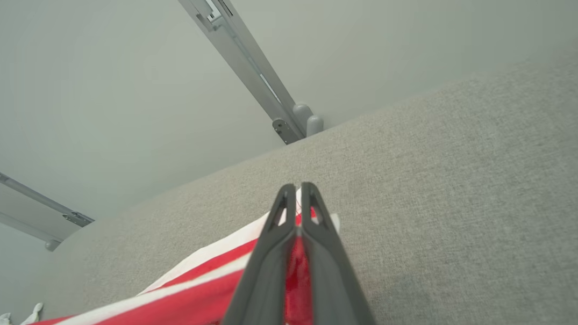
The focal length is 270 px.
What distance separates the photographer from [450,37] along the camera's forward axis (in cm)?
46.2

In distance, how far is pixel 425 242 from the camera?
0.172 meters

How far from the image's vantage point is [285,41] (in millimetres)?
487

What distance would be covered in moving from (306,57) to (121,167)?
618 mm

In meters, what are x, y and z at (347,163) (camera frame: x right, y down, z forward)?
(0.055, 0.001, 0.251)

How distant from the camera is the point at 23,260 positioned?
2.715ft

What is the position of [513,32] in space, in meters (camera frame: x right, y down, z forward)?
(0.388, -0.226, 0.445)

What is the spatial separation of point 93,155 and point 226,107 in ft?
1.448

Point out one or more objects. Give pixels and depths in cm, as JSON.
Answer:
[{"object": "grey metal rail", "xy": [246, 58], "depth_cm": 51.1}]

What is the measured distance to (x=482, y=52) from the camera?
0.473 metres

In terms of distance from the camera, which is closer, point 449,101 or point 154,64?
point 449,101

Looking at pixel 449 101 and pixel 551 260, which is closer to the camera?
pixel 551 260

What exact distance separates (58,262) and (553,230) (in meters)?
0.620

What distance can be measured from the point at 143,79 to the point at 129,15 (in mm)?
127

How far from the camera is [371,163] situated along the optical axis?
23.7cm

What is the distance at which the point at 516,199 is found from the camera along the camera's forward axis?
0.162 metres

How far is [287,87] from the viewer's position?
0.558 m

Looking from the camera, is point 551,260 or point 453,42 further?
point 453,42
